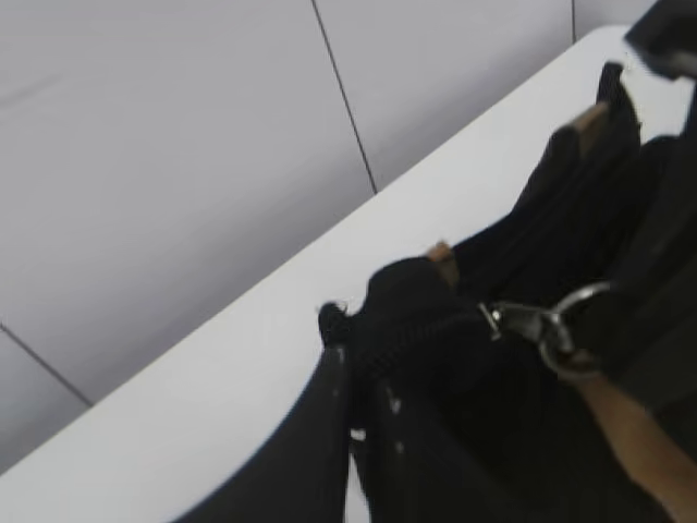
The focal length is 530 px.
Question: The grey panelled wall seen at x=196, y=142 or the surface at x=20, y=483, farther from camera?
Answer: The grey panelled wall seen at x=196, y=142

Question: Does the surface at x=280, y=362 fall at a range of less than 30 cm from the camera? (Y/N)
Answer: N

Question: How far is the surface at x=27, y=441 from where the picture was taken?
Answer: 54.6 cm

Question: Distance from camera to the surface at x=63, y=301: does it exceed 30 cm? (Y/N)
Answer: Y

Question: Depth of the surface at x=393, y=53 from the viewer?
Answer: 60.7 cm

